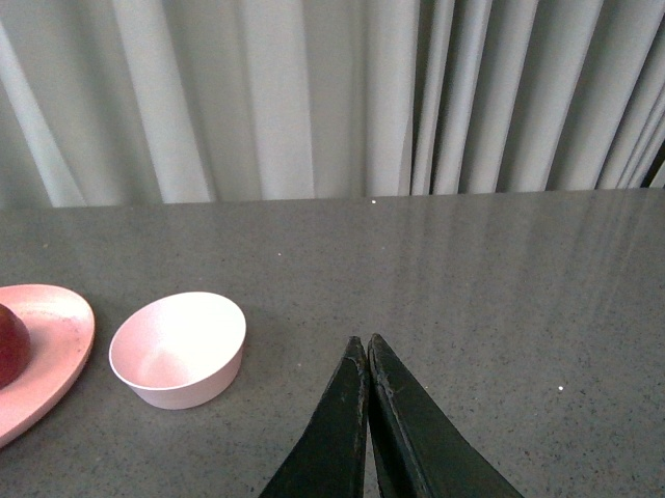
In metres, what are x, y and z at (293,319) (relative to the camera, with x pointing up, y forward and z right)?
(-0.072, 0.455, -0.043)

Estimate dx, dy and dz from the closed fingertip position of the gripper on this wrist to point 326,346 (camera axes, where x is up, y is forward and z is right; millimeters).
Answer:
(-71, 320, -14)

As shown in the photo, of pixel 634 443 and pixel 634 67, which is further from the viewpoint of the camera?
pixel 634 67

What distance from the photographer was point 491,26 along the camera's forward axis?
0.557 metres

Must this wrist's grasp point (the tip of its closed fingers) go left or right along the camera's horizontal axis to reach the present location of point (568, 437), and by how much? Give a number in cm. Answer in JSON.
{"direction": "right", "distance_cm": 18.4}

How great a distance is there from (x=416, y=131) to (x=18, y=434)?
1.964 feet

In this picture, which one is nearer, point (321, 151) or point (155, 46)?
point (155, 46)

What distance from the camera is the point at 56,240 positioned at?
60.3 centimetres

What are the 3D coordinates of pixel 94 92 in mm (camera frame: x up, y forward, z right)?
(242, 615, -359)

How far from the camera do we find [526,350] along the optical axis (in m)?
0.415

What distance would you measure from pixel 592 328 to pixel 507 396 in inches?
5.99

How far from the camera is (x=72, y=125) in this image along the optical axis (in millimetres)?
622

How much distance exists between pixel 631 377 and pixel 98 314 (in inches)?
21.74

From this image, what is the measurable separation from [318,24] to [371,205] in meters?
0.285

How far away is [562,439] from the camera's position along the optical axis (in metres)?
0.332

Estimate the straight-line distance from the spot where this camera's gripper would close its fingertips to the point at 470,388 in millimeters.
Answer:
315

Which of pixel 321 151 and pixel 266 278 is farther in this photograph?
pixel 321 151

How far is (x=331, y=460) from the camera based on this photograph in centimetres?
6.2

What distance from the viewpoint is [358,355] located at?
0.090 metres

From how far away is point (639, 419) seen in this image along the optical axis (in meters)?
0.347

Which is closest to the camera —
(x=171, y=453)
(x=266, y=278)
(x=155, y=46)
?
(x=171, y=453)

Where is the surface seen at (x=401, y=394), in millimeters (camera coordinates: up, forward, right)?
(-26, 77, 13)

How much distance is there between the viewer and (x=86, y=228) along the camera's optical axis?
63.3cm

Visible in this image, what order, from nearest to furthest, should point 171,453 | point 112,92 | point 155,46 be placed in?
point 171,453, point 155,46, point 112,92

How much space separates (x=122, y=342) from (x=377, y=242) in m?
0.351

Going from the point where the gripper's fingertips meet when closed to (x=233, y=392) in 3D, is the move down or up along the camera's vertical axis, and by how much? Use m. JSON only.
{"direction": "down", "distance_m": 0.103}

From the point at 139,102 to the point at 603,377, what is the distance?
0.679 metres
